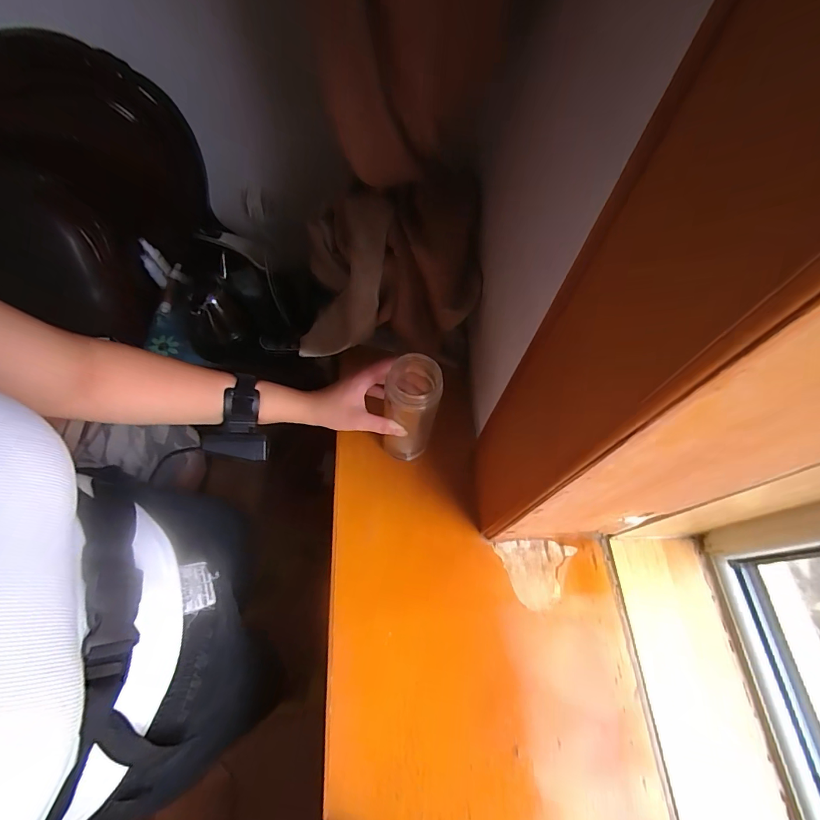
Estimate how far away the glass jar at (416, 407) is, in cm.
52.2
